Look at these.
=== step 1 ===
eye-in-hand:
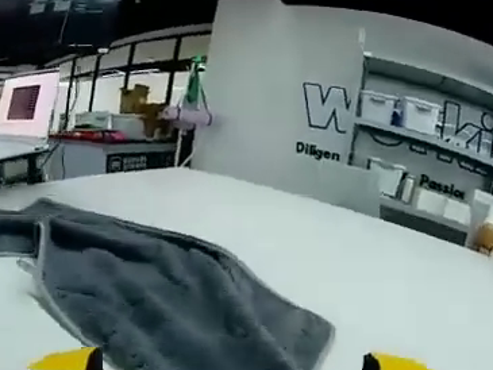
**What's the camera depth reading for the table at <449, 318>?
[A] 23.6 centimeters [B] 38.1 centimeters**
B

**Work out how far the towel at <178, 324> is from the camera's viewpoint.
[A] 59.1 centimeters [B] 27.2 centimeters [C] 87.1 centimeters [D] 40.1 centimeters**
B

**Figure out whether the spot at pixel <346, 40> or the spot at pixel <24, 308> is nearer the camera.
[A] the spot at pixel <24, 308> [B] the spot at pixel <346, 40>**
A

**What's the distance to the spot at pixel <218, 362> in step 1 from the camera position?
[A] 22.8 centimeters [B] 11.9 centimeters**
A

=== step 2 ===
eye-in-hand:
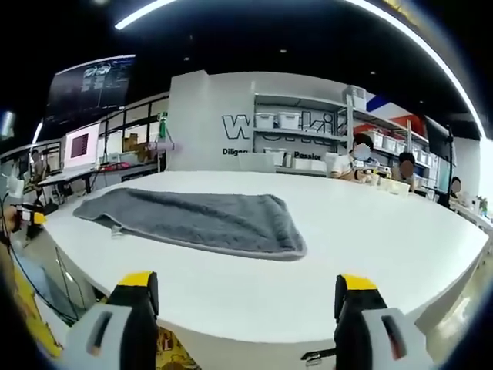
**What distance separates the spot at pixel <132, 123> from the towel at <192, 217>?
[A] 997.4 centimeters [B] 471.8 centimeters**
B

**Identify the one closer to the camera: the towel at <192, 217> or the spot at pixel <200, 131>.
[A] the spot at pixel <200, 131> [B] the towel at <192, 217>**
B

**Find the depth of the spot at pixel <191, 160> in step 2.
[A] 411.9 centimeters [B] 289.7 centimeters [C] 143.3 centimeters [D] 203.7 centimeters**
B

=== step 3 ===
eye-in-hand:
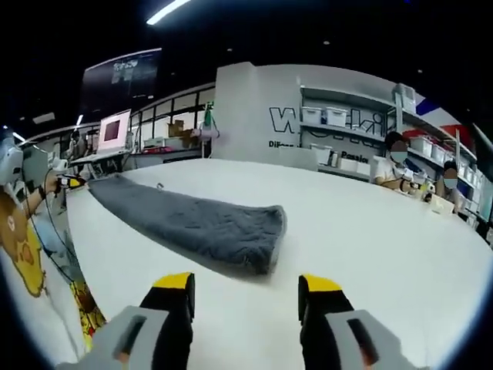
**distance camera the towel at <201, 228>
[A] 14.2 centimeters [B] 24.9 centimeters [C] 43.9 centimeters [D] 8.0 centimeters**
B

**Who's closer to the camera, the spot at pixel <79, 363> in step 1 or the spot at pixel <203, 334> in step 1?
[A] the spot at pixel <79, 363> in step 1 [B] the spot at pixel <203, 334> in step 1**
A

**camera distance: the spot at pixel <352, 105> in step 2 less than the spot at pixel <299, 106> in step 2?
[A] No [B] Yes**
B

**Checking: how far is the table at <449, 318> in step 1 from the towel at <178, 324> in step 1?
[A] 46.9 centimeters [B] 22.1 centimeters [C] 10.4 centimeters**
A

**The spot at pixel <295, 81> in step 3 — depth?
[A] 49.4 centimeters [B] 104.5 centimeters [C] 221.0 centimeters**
C

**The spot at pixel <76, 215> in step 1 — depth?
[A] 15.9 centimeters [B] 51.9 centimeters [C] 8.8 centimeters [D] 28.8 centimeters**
B

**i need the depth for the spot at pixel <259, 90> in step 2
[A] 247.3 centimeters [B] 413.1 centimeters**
A

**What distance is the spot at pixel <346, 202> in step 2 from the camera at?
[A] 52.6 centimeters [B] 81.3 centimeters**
A

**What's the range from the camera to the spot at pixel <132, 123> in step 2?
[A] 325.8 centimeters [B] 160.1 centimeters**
A

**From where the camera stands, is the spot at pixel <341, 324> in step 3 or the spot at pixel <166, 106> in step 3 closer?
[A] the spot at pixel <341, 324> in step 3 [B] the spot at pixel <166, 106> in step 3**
A

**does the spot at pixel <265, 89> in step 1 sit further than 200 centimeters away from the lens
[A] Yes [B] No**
A

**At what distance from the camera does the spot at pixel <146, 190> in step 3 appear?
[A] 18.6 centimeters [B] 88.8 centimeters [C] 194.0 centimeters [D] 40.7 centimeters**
D

